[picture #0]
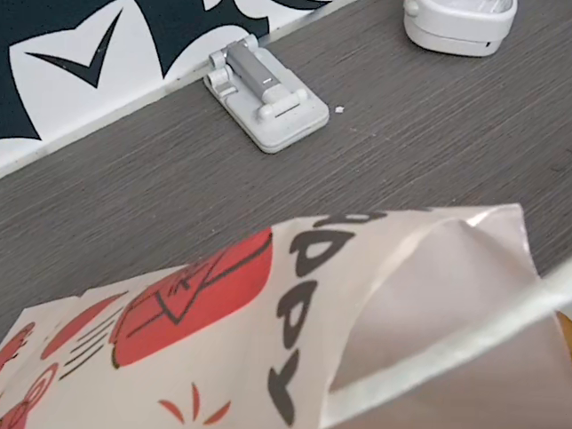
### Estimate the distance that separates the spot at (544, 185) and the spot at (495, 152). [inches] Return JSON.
{"answer_in": 1.8}

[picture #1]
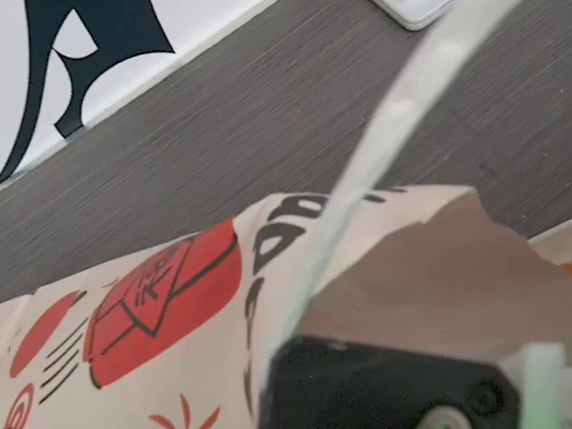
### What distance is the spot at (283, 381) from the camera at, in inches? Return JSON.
{"answer_in": 3.3}

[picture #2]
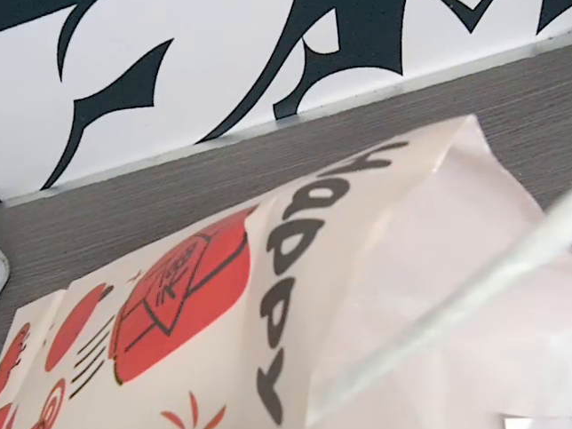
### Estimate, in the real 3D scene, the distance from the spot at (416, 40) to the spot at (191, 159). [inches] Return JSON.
{"answer_in": 8.4}

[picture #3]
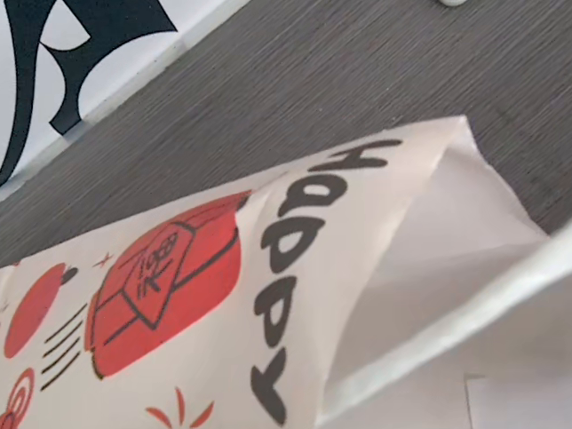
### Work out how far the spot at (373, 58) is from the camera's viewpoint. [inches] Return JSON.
{"answer_in": 15.8}

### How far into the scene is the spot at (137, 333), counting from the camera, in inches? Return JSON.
{"answer_in": 5.5}

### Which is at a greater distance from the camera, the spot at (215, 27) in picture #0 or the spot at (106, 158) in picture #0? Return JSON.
{"answer": "spot at (215, 27) in picture #0"}

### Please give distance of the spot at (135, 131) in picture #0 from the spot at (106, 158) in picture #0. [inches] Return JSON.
{"answer_in": 1.3}

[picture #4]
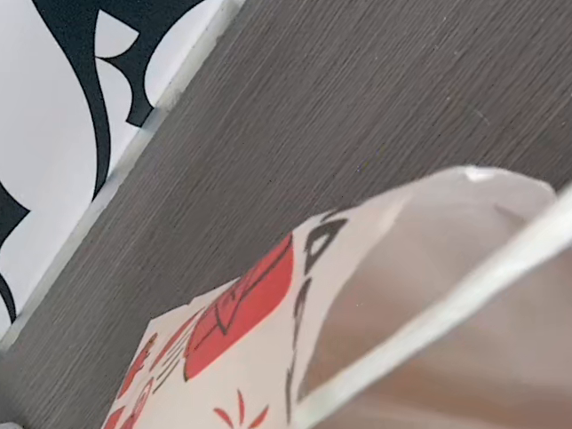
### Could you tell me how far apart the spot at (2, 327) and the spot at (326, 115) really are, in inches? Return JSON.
{"answer_in": 14.7}

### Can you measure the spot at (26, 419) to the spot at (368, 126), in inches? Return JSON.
{"answer_in": 14.6}

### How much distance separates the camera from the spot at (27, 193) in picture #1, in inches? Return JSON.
{"answer_in": 18.3}

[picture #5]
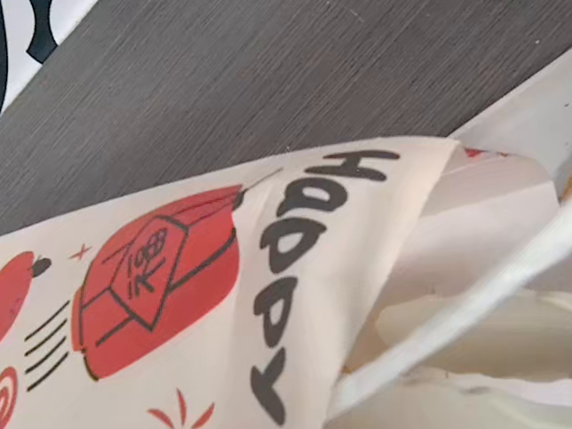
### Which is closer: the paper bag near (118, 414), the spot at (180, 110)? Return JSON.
{"answer": "paper bag near (118, 414)"}

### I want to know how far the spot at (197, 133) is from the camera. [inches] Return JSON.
{"answer_in": 14.6}

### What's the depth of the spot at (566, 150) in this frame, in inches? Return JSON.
{"answer_in": 10.7}

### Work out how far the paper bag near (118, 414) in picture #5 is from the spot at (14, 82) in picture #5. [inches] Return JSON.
{"answer_in": 16.7}

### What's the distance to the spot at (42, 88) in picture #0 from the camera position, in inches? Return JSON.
{"answer_in": 19.8}

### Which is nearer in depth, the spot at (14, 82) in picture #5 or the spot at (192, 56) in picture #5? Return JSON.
{"answer": "spot at (192, 56) in picture #5"}

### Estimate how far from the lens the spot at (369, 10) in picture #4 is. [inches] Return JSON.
{"answer_in": 15.0}

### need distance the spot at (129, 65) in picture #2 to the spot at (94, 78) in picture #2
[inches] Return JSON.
{"answer_in": 1.2}

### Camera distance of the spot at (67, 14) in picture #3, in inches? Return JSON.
{"answer_in": 16.5}

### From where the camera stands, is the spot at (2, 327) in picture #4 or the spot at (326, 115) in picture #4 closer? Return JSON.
{"answer": "spot at (326, 115) in picture #4"}

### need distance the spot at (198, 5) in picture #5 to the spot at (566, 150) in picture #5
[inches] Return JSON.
{"answer_in": 9.8}

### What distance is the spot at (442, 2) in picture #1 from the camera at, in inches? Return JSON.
{"answer_in": 17.9}

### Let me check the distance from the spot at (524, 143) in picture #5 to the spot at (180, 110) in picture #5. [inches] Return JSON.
{"answer_in": 8.1}

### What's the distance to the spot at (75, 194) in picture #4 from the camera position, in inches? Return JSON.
{"answer_in": 19.8}

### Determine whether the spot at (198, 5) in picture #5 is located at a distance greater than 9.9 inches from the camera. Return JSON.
{"answer": true}

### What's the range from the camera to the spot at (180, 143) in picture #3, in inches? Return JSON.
{"answer_in": 16.4}

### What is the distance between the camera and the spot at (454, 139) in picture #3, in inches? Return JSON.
{"answer_in": 4.9}

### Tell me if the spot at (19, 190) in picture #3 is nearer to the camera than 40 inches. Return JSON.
{"answer": true}

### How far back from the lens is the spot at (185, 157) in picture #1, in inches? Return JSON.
{"answer_in": 17.7}

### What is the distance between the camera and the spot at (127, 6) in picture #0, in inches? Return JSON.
{"answer_in": 20.1}

